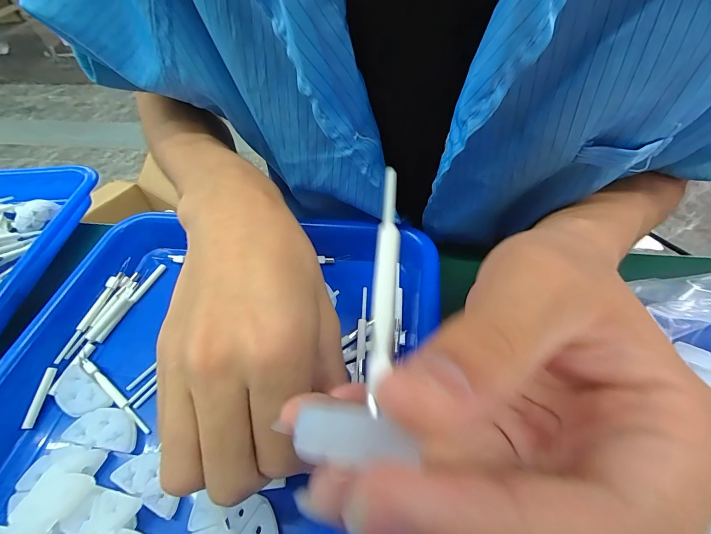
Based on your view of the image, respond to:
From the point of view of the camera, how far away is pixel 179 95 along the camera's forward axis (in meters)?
0.216

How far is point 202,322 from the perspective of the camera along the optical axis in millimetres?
130

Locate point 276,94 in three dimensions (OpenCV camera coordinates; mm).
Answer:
(-45, -98, 190)

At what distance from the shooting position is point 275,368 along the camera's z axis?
0.120m

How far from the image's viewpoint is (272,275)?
5.51 inches

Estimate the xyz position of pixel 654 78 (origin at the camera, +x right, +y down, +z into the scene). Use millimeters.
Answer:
(120, -76, 134)

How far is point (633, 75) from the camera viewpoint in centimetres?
13.5

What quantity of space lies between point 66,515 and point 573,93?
293 mm

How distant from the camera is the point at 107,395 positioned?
197 millimetres

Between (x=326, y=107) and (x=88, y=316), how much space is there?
0.210 meters

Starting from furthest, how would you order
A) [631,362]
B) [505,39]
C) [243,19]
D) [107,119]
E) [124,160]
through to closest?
[107,119], [124,160], [243,19], [505,39], [631,362]

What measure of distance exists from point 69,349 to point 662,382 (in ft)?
0.953

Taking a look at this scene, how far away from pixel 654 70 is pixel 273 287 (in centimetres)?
17.4

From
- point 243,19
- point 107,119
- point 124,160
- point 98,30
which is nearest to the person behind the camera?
point 243,19

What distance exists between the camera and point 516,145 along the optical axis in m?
0.175

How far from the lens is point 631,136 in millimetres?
159

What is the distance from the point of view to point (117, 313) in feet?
0.766

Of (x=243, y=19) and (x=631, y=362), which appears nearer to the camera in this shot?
(x=631, y=362)

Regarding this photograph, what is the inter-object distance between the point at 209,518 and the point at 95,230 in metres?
0.273

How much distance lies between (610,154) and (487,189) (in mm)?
59

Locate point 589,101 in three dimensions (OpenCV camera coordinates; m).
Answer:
(0.102, -0.072, 0.146)

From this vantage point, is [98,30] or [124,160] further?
[124,160]

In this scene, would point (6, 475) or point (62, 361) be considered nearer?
point (6, 475)
